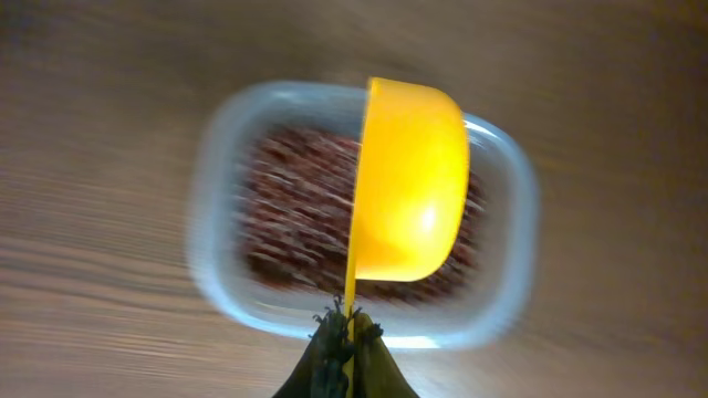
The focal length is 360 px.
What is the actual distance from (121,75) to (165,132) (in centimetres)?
4.5

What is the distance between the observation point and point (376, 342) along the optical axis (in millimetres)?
74

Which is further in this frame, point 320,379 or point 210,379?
point 210,379

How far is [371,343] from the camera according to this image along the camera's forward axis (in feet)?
0.239

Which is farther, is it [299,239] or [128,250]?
[128,250]

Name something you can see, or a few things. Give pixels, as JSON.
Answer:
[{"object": "clear tub", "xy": [216, 166]}, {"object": "yellow scoop", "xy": [409, 181]}]

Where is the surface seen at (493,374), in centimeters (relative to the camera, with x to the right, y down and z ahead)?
(10.3, 12.7, 25.6)

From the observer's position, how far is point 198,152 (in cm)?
23.3

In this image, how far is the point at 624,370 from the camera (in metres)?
0.274

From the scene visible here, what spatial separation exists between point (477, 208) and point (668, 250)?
0.658 feet

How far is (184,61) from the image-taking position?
235 mm

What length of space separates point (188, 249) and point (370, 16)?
8.04 inches

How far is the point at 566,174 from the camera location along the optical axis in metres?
0.277

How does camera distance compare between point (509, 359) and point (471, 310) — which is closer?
point (471, 310)

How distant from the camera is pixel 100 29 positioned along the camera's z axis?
22.8 centimetres

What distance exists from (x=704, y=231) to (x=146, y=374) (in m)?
0.432

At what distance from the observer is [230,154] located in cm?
16.4

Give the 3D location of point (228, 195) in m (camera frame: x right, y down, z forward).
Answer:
(-0.058, -0.002, 0.170)
